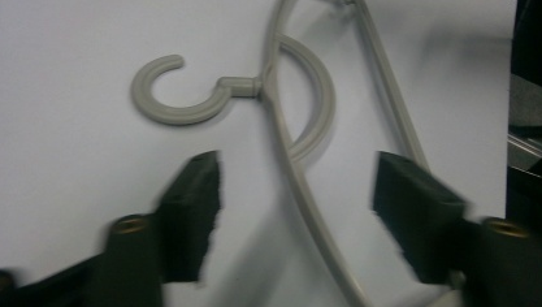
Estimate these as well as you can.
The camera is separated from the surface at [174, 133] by 7.0 inches.
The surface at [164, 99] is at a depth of 7.5 inches.
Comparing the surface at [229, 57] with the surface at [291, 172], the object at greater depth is the surface at [229, 57].
